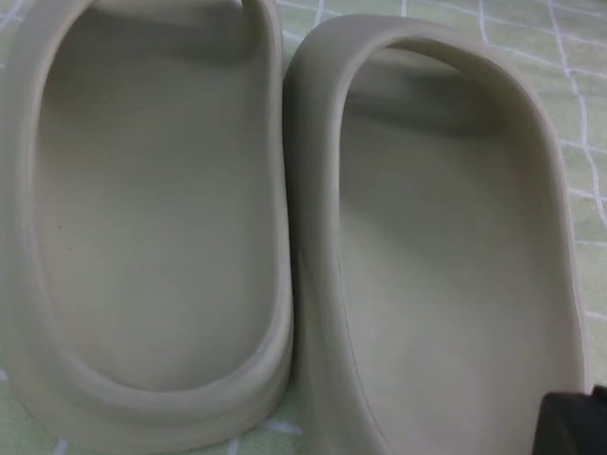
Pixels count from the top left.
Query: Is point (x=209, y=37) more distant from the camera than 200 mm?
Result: yes
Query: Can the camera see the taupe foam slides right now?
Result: yes
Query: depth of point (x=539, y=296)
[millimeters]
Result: 264 mm
